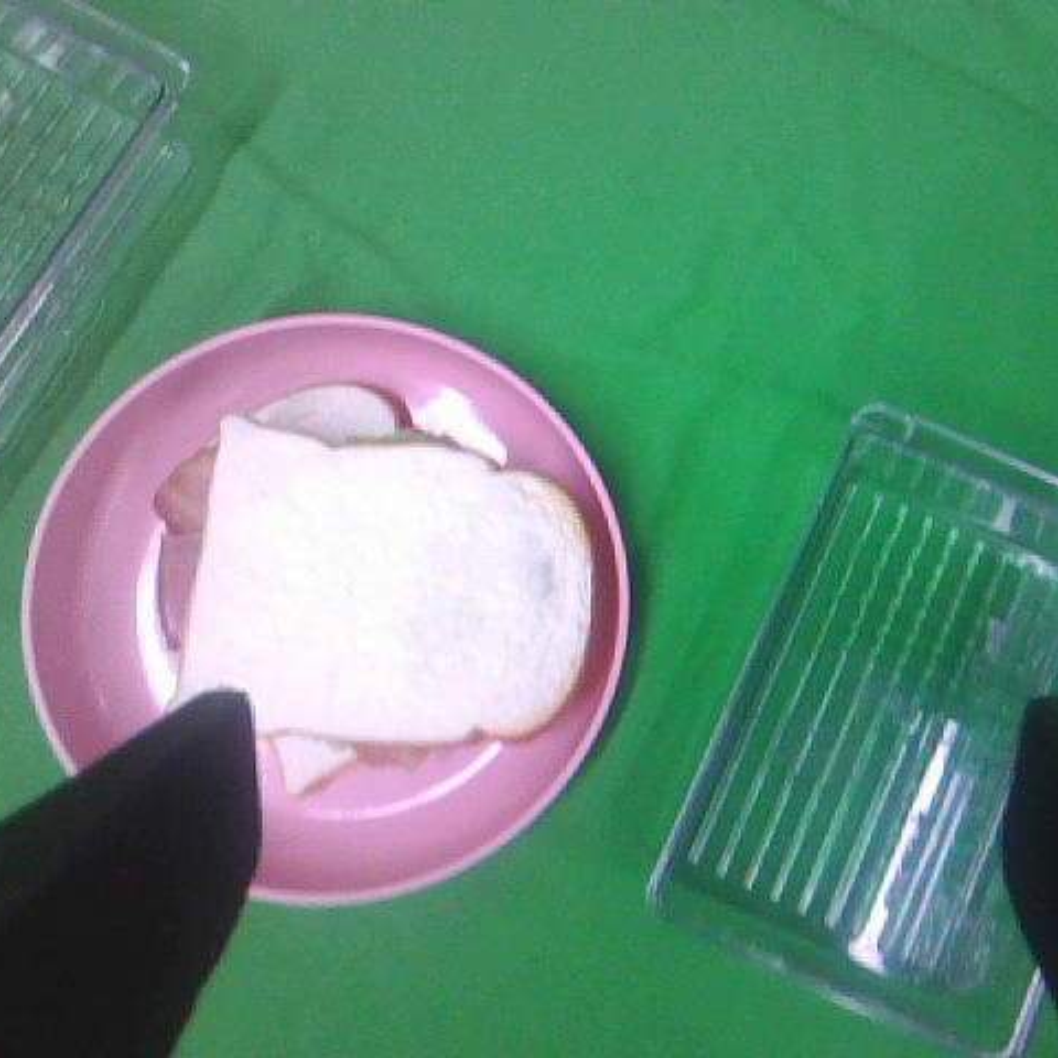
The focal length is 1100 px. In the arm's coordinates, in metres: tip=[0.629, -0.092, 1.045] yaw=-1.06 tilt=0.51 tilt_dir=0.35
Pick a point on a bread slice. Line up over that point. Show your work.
Bread slice: at (391, 594)
Where the gripper would land: (552, 689)
Offset right in the picture: about -0.053 m
Offset up in the picture: about 0.030 m
Picture right, in the arm's axes = (cos(yaw), sin(yaw)) = (cos(-1.06), sin(-1.06)) = (0.489, -0.872)
Picture up, in the arm's axes = (-sin(yaw), cos(yaw)) = (0.872, 0.489)
Move = offset right * picture right + offset up * picture up = -0.053 * (0.489, -0.872) + 0.030 * (0.872, 0.489) = (0.000, 0.061) m
Goal = tip + move = (0.629, -0.092) + (0.000, 0.061) = (0.629, -0.031) m
Distance to move = sqrt(0.000^2 + 0.061^2) = 0.061 m
Lined up already (within 0.02 m)? 0.061 >= 0.02, so no
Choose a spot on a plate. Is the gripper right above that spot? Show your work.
Plate: at (382, 832)
Where the gripper would land: (552, 689)
Offset right in the picture: about -0.057 m
Offset up in the picture: about -0.051 m
Picture right, in the arm's axes = (cos(yaw), sin(yaw)) = (cos(-1.06), sin(-1.06)) = (0.489, -0.872)
Picture up, in the arm's axes = (-sin(yaw), cos(yaw)) = (0.872, 0.489)
Move = offset right * picture right + offset up * picture up = -0.057 * (0.489, -0.872) + (-0.051) * (0.872, 0.489) = (-0.072, 0.025) m
Goal = tip + move = (0.629, -0.092) + (-0.072, 0.025) = (0.557, -0.067) m
Distance to move = sqrt((-0.072)^2 + 0.025^2) = 0.076 m
Lined up (within 0.02 m)? 0.076 >= 0.02, so no
